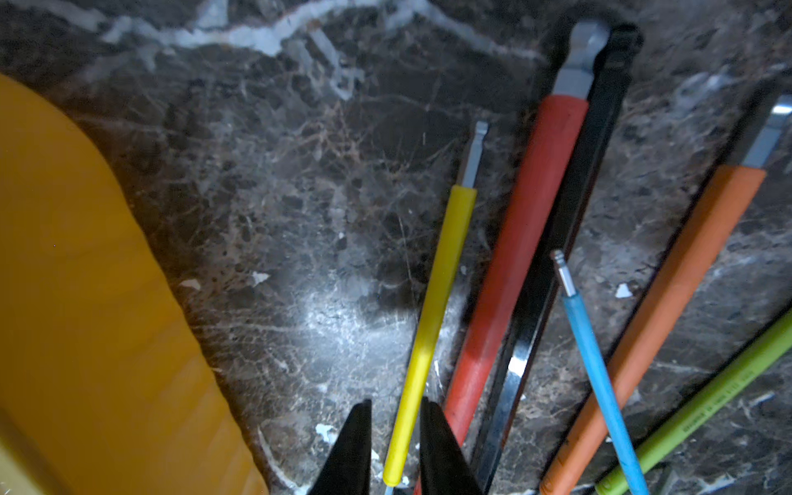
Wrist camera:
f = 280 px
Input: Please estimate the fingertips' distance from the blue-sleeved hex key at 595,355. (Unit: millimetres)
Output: 80 millimetres.
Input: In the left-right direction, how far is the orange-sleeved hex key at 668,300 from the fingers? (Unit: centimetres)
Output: Right 10.4 centimetres.
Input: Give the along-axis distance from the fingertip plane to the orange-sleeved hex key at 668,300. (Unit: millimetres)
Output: 25 millimetres.
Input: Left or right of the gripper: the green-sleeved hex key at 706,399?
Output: Right.
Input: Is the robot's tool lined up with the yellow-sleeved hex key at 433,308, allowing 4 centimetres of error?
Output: Yes.
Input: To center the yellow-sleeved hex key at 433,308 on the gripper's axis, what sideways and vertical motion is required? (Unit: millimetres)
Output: Right 16 millimetres, up 20 millimetres.
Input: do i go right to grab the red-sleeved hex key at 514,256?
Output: Yes.
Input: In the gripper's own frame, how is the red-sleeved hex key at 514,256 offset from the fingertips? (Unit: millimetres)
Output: Right 44 millimetres, up 41 millimetres, forward 28 millimetres.
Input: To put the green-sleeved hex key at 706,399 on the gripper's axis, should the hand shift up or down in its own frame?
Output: Down.
